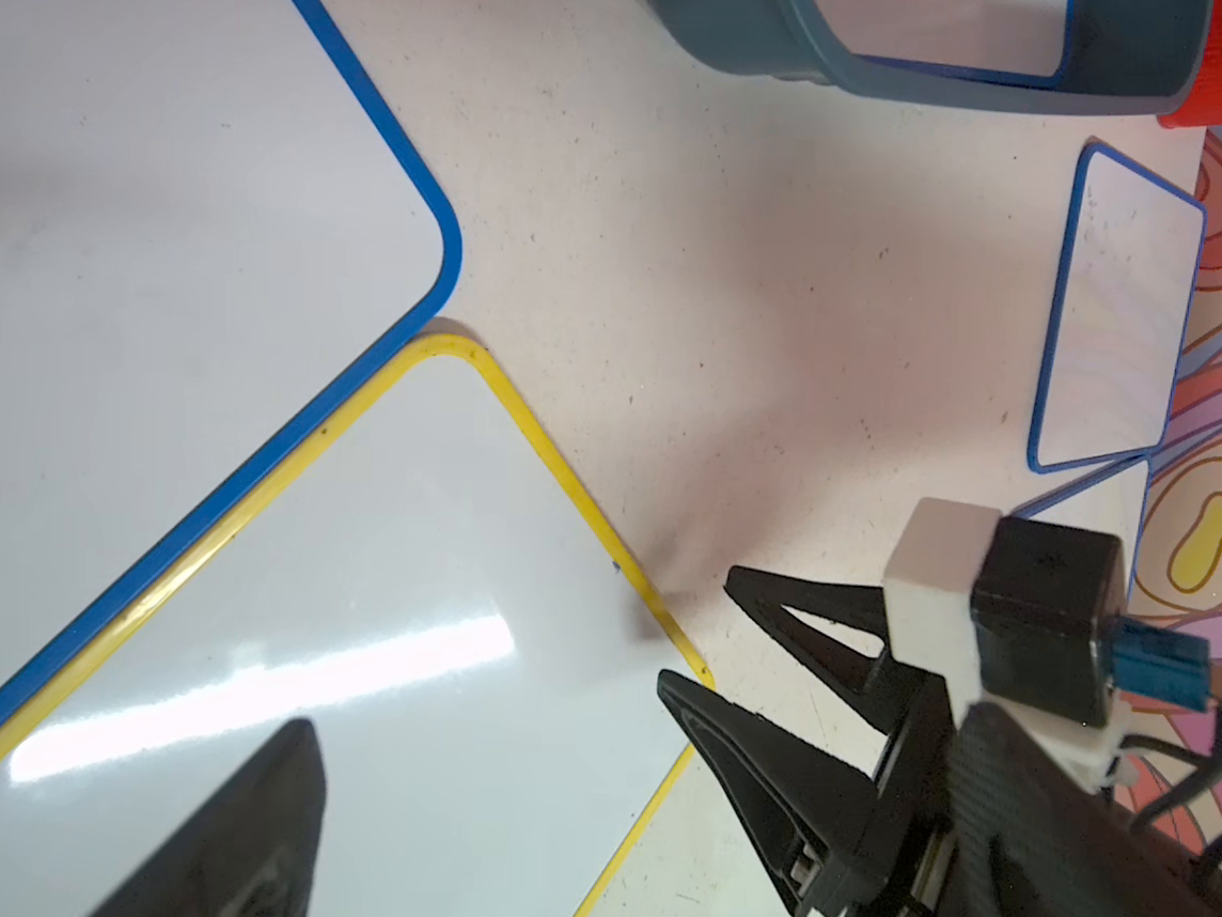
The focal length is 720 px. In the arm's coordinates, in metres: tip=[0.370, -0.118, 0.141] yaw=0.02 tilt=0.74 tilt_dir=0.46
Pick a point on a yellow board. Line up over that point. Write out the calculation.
Yellow board: at (442, 344)
Where the gripper would land: (312, 494)
Gap right in the image ≈ 0.039 m
Gap up in the image ≈ 0.034 m
Image right, in the arm's axes = (cos(yaw), sin(yaw)) = (cos(0.02), sin(0.02)) = (1.000, 0.020)
Image up, in the arm's axes = (-sin(yaw), cos(yaw)) = (-0.020, 1.000)
Move = gap right · image right + gap up · image up = 0.039 · (1.000, 0.020) + 0.034 · (-0.020, 1.000) = (0.038, 0.035) m
New position = tip + move = (0.370, -0.118) + (0.038, 0.035) = (0.408, -0.083) m
Length of the move = √(0.038² + 0.035²) = 0.052 m
Already lined up (within 0.02 m)? 0.052 ≥ 0.02, so no
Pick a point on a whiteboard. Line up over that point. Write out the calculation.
Whiteboard: at (15, 228)
Where the gripper would land: (312, 494)
Gap right in the image ≈ -0.054 m
Gap up in the image ≈ 0.066 m
Image right, in the arm's axes = (cos(yaw), sin(yaw)) = (cos(0.02), sin(0.02)) = (1.000, 0.020)
Image up, in the arm's axes = (-sin(yaw), cos(yaw)) = (-0.020, 1.000)
Move = gap right · image right + gap up · image up = -0.054 · (1.000, 0.020) + 0.066 · (-0.020, 1.000) = (-0.055, 0.065) m
New position = tip + move = (0.370, -0.118) + (-0.055, 0.065) = (0.315, -0.053) m
Length of the move = √((-0.055)² + 0.065²) = 0.085 m
Already lined up (within 0.02 m)? 0.085 ≥ 0.02, so no
